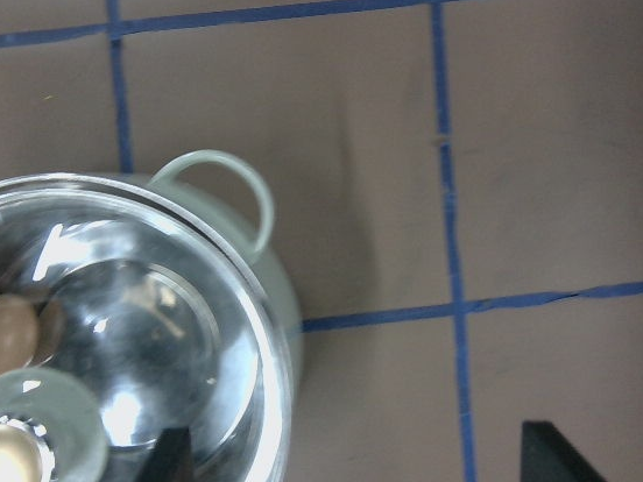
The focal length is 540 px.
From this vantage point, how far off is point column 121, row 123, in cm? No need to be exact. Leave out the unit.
41

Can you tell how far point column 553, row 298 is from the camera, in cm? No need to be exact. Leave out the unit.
43

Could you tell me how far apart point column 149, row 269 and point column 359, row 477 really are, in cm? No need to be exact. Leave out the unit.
23

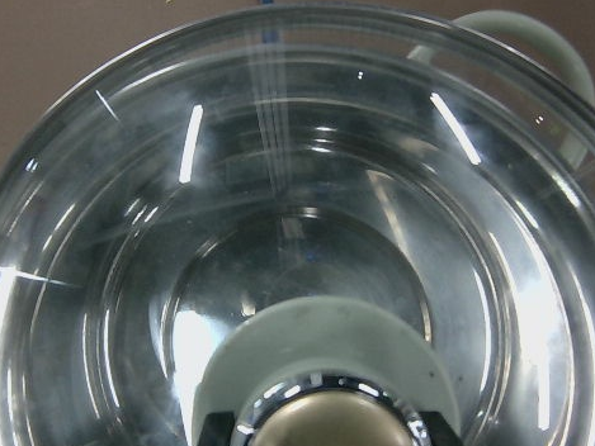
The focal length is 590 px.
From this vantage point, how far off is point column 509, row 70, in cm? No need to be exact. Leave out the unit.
19

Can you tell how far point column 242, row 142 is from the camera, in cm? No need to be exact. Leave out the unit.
25

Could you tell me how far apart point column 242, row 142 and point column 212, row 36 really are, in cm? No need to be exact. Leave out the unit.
6

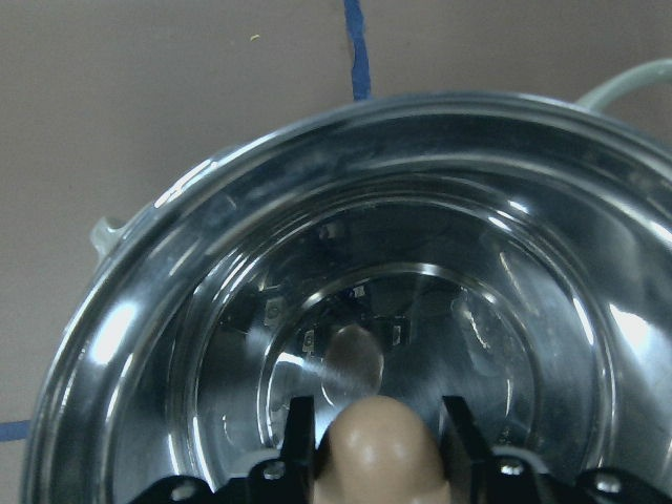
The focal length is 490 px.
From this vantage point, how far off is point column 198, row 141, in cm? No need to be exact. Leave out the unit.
26

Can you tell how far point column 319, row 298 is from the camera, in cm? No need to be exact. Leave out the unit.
23

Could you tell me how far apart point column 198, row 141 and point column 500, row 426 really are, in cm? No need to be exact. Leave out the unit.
21

